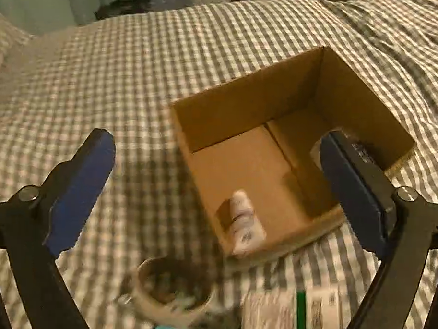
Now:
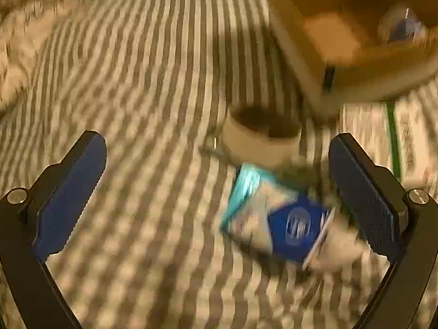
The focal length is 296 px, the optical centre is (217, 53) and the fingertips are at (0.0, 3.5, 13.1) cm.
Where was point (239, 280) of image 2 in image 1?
out of view
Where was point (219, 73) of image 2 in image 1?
[132, 214]
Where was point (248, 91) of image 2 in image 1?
[162, 237]
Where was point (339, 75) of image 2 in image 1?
[245, 258]
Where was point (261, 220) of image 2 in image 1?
out of view
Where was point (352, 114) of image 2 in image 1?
[258, 298]
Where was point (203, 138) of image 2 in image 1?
[117, 291]
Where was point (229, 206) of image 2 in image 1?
out of view
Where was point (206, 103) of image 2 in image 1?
[118, 250]
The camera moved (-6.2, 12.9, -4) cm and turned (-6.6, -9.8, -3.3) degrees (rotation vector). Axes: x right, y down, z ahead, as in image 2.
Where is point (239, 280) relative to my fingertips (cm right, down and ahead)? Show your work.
Same point in image 1: out of view, so can't triangulate
Estimated depth ≈ 17.4 cm
Right of the camera ≈ 1.7 cm
Down from the camera ≈ 17.0 cm
Offset = (right, down, depth) - fingertips = (1.7, 17.0, 17.4) - (0.0, 3.5, 13.1) = (1.7, 13.5, 4.3) cm
Between the fingers? no
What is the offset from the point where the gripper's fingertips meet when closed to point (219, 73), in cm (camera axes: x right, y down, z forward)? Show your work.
Same point in image 1: (132, 214)
Lens distortion: too large to triangulate
Estimated depth ≈ 39.6 cm
Right of the camera = (x - centre x) · depth / focal length = (219 - 217) · 39.6 / 296 = 0.3 cm
Down from the camera = (y - centre y) · depth / focal length = (73 - 53) · 39.6 / 296 = 2.7 cm
Offset = (right, down, depth) - fingertips = (0.3, 2.7, 39.6) - (0.0, 3.5, 13.1) = (0.3, -0.8, 26.5) cm
Between the fingers? no
